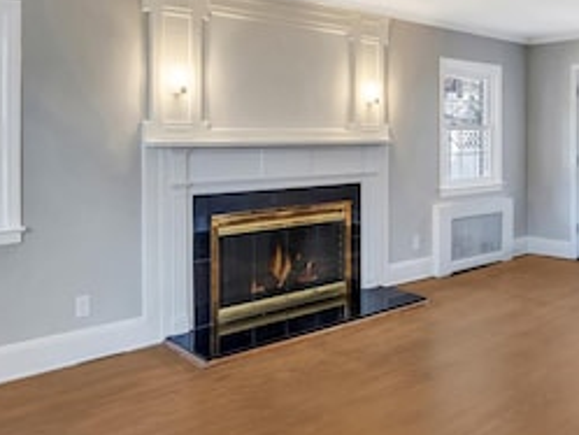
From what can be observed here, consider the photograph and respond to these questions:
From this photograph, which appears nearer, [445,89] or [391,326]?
[391,326]

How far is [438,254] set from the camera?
20.0ft

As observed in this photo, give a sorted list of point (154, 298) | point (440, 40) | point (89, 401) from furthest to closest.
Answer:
point (440, 40) → point (154, 298) → point (89, 401)

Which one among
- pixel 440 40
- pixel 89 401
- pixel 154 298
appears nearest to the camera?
pixel 89 401

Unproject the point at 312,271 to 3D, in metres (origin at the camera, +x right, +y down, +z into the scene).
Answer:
(0.20, 0.40, 5.21)

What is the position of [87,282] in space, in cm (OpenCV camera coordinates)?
(-124, 37, 406)

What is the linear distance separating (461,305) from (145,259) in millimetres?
2563

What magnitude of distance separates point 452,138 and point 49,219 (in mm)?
4041

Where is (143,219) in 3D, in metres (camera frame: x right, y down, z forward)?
(-0.95, -0.01, 4.22)

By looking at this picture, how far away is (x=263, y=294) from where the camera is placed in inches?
193

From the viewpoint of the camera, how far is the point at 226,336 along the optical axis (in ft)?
14.6

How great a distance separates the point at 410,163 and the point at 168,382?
309 centimetres

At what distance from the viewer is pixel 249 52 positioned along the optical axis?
179 inches

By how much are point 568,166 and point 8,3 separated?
18.8ft

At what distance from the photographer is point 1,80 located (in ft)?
11.8

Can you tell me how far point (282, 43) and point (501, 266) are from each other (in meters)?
3.49

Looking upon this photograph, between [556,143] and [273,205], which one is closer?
[273,205]

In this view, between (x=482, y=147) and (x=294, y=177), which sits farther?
(x=482, y=147)

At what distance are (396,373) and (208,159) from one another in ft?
6.16

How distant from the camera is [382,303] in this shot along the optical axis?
5.16 m

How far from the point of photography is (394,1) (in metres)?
4.98

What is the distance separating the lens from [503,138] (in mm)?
6758

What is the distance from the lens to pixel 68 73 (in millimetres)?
3801
